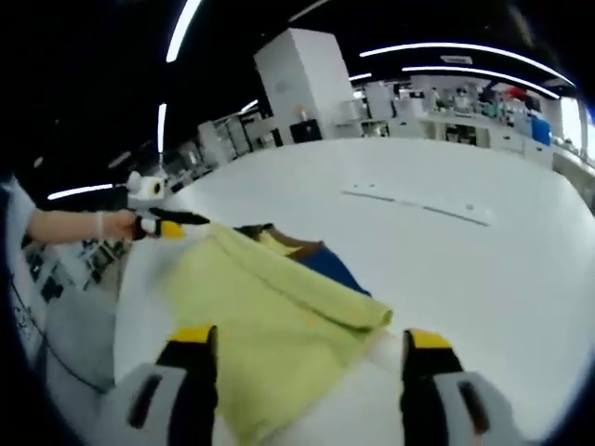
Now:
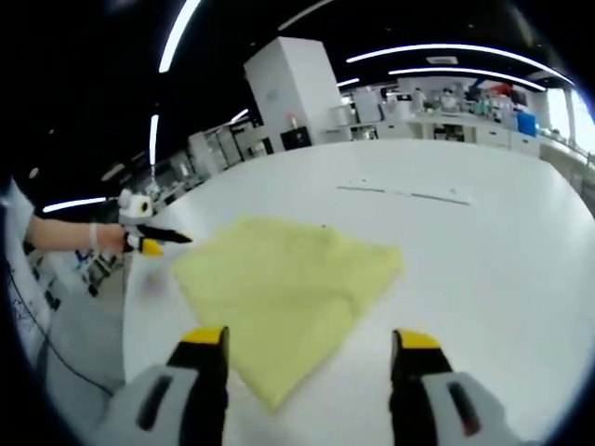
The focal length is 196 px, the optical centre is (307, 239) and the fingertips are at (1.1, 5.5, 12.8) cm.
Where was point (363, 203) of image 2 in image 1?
[367, 215]
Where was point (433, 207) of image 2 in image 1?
[447, 227]
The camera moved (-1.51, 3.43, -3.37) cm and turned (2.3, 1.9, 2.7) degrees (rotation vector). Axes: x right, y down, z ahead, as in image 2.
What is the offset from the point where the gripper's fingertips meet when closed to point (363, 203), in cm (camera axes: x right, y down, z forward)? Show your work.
In image 1: (367, 215)
Lens distortion: small
With the camera's turn undone = (367, 215) rotated by (-2.3, -1.9, -2.7) degrees = (359, 221)
Disparity in y = 221 - 203 = 18 px
Pixels from centre = 221 - 239 = -18 px
Depth = (focal length · move down - pixels from centre · move ahead) / disparity = (196 · 3.43 - (-18) · (-3.37)) / 18 = (672.28 - 60.66) / 18 = 611.62 / 18 = 34.0 cm
Right of the camera ≈ 10.1 cm
Down from the camera ≈ -6.5 cm
Offset = (right, down, depth) - fingertips = (10.1, -6.5, 34.0) - (1.1, 5.5, 12.8) = (9.0, -12.0, 21.2) cm
Would closing now pinch that exact spot? no
